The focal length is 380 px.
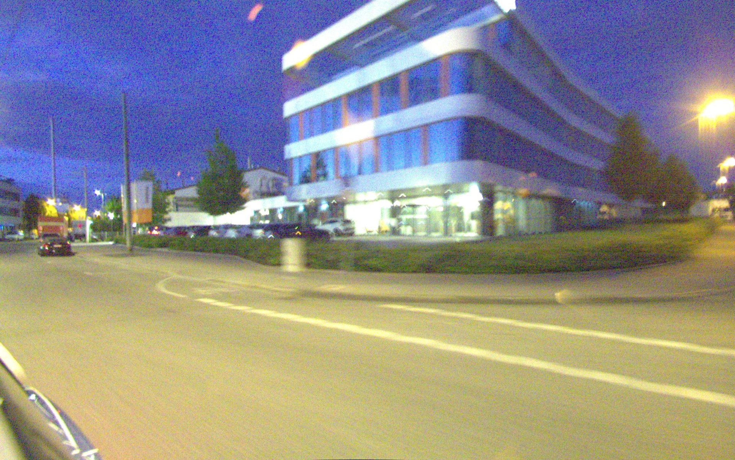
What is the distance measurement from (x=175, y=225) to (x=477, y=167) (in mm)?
50318

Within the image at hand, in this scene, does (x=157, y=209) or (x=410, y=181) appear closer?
(x=410, y=181)

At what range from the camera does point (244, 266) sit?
17.2 m

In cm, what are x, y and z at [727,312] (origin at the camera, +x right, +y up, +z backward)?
(600, -133, -628)

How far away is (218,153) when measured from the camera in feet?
103

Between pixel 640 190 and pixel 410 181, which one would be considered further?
pixel 640 190

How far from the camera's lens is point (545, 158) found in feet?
103

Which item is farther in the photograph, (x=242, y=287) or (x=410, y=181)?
(x=410, y=181)

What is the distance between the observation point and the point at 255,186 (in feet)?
244

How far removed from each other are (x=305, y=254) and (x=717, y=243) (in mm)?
18609

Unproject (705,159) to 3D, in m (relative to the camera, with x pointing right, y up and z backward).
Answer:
(15.35, 3.00, -17.05)

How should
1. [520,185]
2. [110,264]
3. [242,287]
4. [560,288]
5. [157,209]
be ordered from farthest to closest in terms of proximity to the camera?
1. [157,209]
2. [520,185]
3. [110,264]
4. [242,287]
5. [560,288]

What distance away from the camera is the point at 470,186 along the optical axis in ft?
71.7

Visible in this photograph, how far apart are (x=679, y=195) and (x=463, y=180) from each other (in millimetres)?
36211

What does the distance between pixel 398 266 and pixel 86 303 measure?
27.6 feet

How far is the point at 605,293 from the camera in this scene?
7.61 metres

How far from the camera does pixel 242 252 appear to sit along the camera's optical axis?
19149mm

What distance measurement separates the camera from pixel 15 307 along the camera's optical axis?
28.9 feet

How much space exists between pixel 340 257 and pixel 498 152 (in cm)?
1563

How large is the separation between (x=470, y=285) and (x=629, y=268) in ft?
15.5

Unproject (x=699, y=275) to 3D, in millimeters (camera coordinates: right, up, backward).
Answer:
(8043, -1087, -9090)

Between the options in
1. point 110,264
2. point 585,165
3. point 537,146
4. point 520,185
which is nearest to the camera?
point 110,264

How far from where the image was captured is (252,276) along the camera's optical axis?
13444 millimetres
